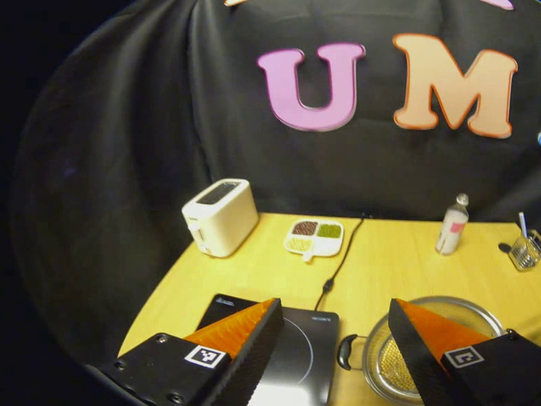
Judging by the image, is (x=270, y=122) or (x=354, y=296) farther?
(x=270, y=122)

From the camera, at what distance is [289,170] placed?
694 mm

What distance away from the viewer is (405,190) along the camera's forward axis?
0.552 m

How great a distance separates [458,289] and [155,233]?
0.853 meters

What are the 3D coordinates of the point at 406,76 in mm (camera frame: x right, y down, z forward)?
(296, -360, 380)

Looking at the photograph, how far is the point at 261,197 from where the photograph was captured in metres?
0.799

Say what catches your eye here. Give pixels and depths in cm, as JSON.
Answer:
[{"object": "induction cooktop", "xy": [291, 371], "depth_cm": 26.7}, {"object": "toaster", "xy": [219, 216], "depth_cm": 56.2}, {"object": "wooden table", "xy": [377, 267], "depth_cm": 48.4}]

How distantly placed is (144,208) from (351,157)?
627 mm

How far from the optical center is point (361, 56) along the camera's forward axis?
402 millimetres

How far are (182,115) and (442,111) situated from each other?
2.639 feet

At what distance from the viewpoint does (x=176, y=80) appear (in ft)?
2.055

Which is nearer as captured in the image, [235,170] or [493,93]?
[493,93]

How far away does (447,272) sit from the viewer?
397mm

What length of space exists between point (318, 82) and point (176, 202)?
59.8 centimetres

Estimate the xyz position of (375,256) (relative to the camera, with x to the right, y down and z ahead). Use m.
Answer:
(0.271, 0.163, 0.523)

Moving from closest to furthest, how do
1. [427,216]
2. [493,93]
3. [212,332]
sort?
[212,332], [493,93], [427,216]

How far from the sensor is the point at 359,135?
1.734ft

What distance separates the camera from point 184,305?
18.76 inches
